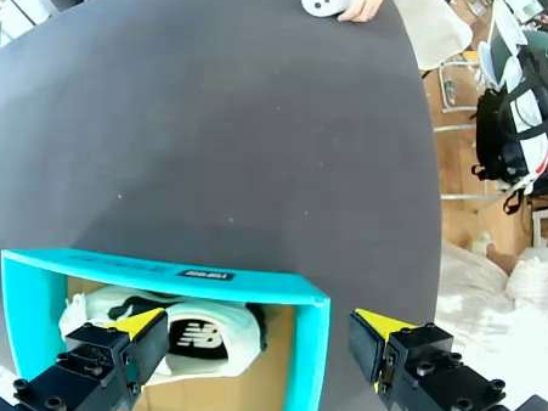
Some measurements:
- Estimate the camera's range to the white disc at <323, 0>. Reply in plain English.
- The white disc at <323, 0> has a depth from the camera of 37.5 cm.
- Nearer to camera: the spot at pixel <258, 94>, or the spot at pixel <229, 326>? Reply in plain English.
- In the comparison between the spot at pixel <258, 94> and the spot at pixel <229, 326>, the closer to the camera is the spot at pixel <229, 326>.
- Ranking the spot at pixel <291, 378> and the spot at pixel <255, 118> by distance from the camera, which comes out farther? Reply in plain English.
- For the spot at pixel <291, 378> versus the spot at pixel <255, 118>, the deeper object is the spot at pixel <255, 118>.
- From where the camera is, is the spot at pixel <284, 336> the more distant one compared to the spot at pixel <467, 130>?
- no
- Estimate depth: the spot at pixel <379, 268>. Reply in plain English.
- The estimated depth of the spot at pixel <379, 268> from the camera is 33.5 cm.
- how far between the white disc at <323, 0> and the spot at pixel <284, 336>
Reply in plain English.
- The Euclidean distance from the white disc at <323, 0> to the spot at pixel <284, 336> measures 58.1 cm.
